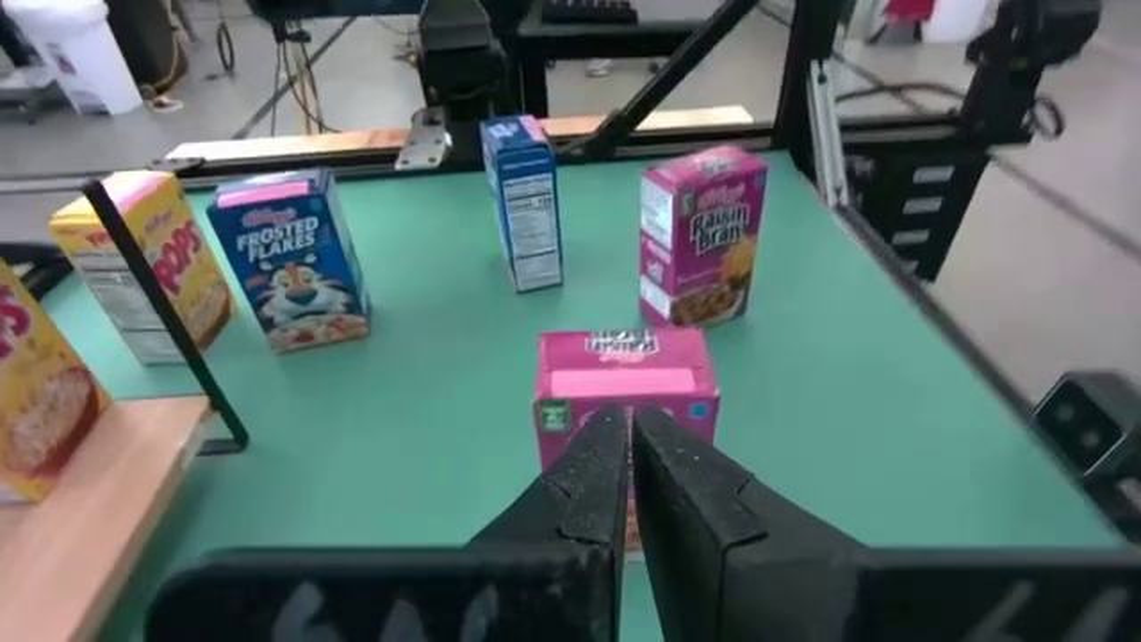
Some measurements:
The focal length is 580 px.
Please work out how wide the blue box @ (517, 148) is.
Probably around 4.5 centimetres.
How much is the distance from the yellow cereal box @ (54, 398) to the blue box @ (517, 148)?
30.2 centimetres or so.
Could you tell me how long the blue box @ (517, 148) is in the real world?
My estimate is 13.3 centimetres.
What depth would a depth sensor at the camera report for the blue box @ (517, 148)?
It's 40.7 centimetres away.
